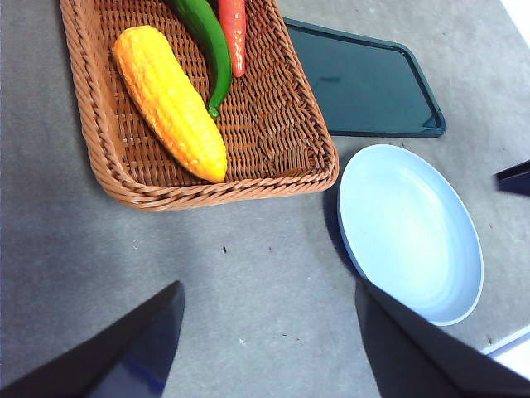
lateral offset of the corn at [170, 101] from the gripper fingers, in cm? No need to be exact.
8 cm to the left.
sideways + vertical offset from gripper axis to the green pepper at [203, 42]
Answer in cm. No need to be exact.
7 cm to the left, then 9 cm up.
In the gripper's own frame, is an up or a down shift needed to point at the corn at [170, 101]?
Up.
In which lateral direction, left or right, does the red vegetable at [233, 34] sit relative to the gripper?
Left.
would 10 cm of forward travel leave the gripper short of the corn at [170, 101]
Yes.
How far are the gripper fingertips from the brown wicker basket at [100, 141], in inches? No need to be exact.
6 in.
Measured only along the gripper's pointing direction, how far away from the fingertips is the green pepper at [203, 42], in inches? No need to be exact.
11 in.
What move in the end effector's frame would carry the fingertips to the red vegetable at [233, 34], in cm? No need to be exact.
4 cm to the left, then 9 cm up, then 30 cm forward.
